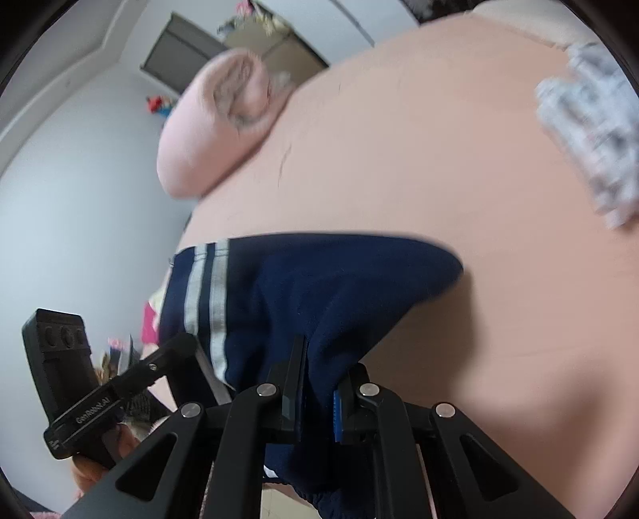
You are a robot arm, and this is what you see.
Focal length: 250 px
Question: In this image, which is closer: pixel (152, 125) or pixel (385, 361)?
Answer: Pixel (385, 361)

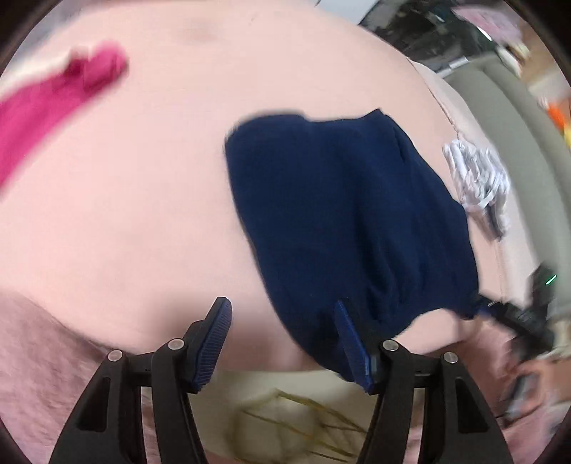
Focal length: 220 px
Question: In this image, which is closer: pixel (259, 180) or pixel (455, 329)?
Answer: Pixel (259, 180)

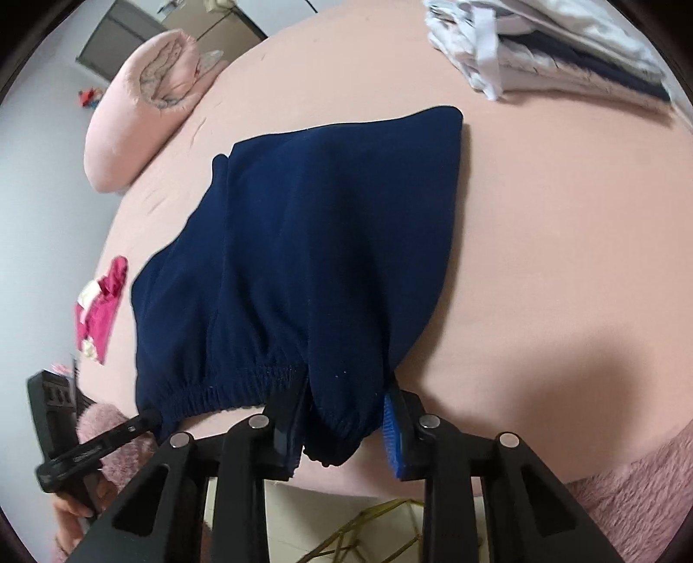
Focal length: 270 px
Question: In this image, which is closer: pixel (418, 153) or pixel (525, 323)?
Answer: Pixel (525, 323)

